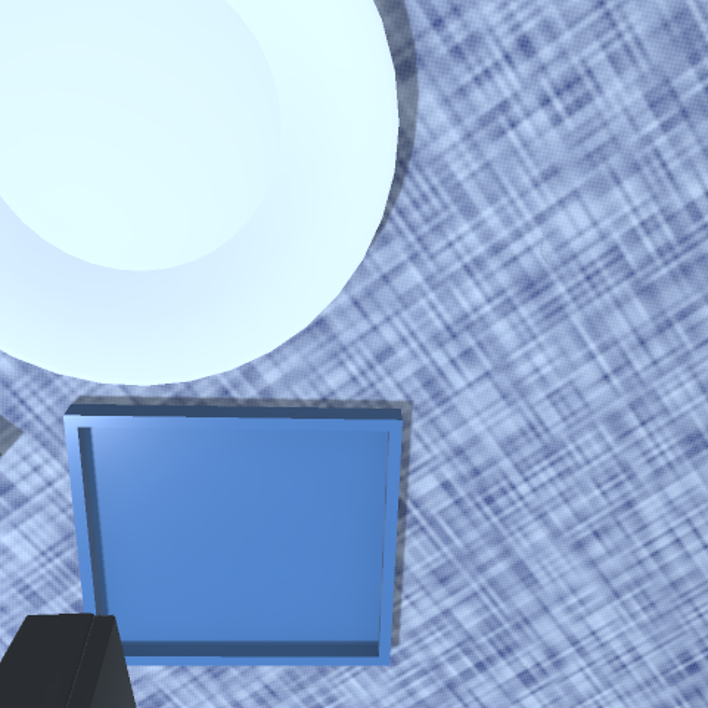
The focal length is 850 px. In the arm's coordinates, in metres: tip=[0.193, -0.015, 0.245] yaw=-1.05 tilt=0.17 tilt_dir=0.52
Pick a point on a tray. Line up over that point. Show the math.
Tray: pixel (238, 530)
Where the gripper would land: (369, 217)
Offset right in the image ≈ -0.062 m
Offset up in the image ≈ -0.148 m
Image right, in the arm's axes = (cos(yaw), sin(yaw)) = (cos(-1.05), sin(-1.05)) = (0.498, -0.867)
Image up, in the arm's axes = (-sin(yaw), cos(yaw)) = (0.867, 0.498)
Move = offset right × image right + offset up × image up = -0.062 × (0.498, -0.867) + (-0.148) × (0.867, 0.498) = (-0.159, -0.020) m
Goal = tip + move = (0.193, -0.015) + (-0.159, -0.020) = (0.034, -0.035) m
Distance to move = √((-0.159)² + (-0.020)²) = 0.160 m
Lined up to begin with (within 0.02 m)? 0.160 ≥ 0.02, so no
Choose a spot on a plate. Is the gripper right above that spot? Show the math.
Plate: pixel (139, 173)
Where the gripper would land: (369, 217)
Offset right in the image ≈ -0.089 m
Offset up in the image ≈ 0.015 m
Image right, in the arm's axes = (cos(yaw), sin(yaw)) = (cos(-1.05), sin(-1.05)) = (0.498, -0.867)
Image up, in the arm's axes = (-sin(yaw), cos(yaw)) = (0.867, 0.498)
Move = offset right × image right + offset up × image up = -0.089 × (0.498, -0.867) + 0.015 × (0.867, 0.498) = (-0.031, 0.085) m
Goal = tip + move = (0.193, -0.015) + (-0.031, 0.085) = (0.162, 0.070) m
Distance to move = √((-0.031)² + 0.085²) = 0.090 m
Lined up (within 0.02 m)? 0.090 ≥ 0.02, so no
